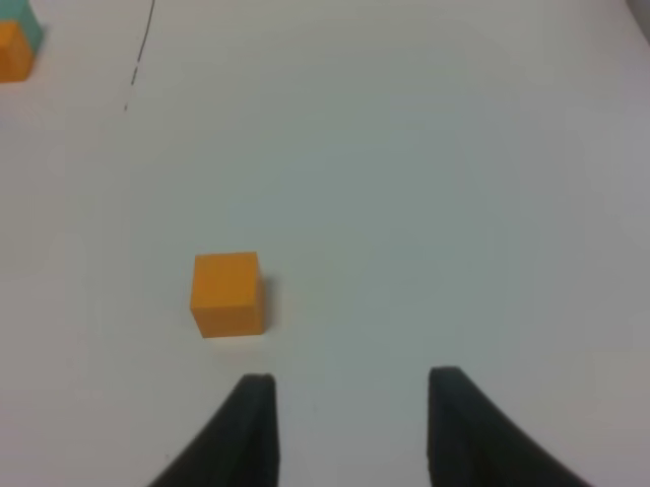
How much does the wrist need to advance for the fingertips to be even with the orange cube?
0.237 meters
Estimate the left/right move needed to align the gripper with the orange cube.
left: 0.061 meters
